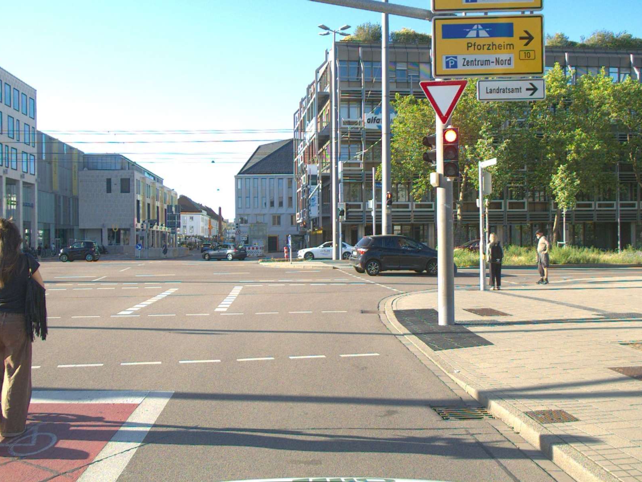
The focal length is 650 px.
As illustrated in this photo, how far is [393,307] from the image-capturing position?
1402cm

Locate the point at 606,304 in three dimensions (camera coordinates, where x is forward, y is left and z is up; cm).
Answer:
(1386, -605, -128)

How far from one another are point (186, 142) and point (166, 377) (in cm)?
3059

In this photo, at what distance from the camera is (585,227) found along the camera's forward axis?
73.8 metres

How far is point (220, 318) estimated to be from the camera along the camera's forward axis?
11981 mm

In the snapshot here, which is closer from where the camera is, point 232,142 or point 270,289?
point 270,289

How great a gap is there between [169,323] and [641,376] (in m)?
7.52

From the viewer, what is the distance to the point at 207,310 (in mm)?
13413

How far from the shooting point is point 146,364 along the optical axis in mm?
7796

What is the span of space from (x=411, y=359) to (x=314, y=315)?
4467mm

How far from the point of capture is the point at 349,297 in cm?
1642

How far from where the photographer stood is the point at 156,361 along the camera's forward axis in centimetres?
797

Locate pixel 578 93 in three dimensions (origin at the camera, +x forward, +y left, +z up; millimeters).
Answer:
(58158, -22998, 12534)

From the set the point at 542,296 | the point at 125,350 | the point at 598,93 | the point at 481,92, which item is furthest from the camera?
the point at 598,93

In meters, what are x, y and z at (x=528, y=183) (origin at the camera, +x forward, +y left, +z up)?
(65.73, -20.93, 5.52)

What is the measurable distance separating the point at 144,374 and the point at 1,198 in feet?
251

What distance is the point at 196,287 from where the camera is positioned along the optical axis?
19.7 m

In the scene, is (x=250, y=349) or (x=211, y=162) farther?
(x=211, y=162)

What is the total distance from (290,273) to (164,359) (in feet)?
58.5

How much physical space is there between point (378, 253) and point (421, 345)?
1575cm

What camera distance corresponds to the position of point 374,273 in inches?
1016

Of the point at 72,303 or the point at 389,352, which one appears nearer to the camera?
the point at 389,352

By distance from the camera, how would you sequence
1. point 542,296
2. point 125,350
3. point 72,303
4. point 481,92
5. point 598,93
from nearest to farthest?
point 125,350, point 481,92, point 72,303, point 542,296, point 598,93
